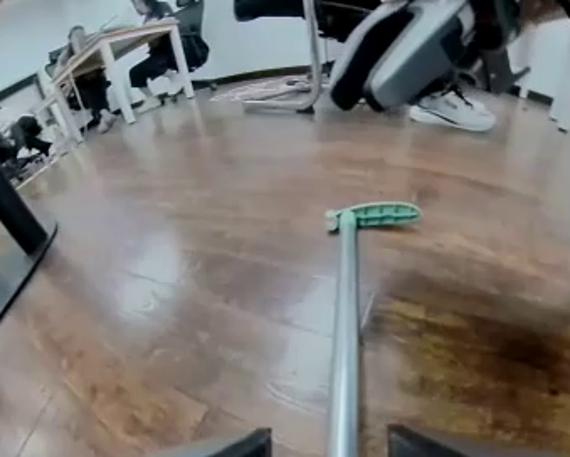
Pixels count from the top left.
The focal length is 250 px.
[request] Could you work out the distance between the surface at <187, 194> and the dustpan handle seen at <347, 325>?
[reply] 43 centimeters
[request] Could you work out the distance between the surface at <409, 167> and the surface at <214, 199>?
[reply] 37 centimeters
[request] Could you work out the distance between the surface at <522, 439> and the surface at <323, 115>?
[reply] 95 centimeters
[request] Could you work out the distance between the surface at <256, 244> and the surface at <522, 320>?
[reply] 32 centimeters
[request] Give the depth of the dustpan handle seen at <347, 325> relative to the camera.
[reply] 19 centimeters
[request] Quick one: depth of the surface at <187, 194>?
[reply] 52 centimeters
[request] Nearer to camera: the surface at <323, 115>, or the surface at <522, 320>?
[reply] the surface at <522, 320>
